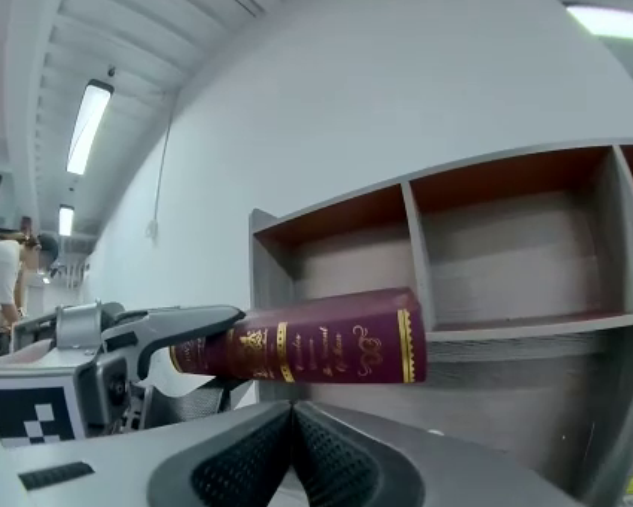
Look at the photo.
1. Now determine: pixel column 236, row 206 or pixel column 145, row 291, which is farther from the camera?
pixel column 145, row 291
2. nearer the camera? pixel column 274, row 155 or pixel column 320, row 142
pixel column 320, row 142
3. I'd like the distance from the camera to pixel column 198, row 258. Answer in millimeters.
920
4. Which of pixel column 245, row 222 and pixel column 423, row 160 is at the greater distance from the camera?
pixel column 245, row 222
